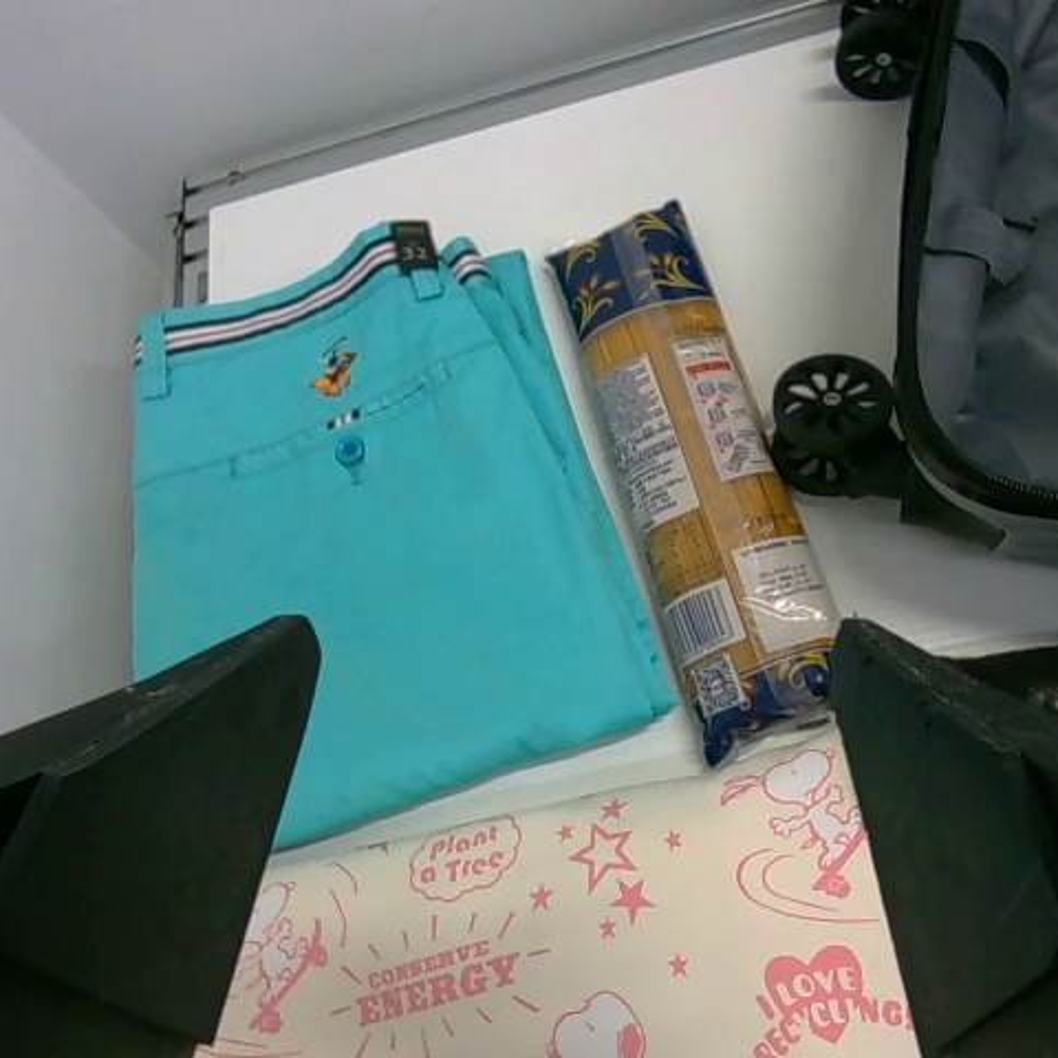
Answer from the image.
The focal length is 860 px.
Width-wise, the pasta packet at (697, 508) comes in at 0.071 metres.
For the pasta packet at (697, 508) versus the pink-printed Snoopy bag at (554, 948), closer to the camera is the pink-printed Snoopy bag.
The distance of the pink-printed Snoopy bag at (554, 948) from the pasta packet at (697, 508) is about 0.191 metres.
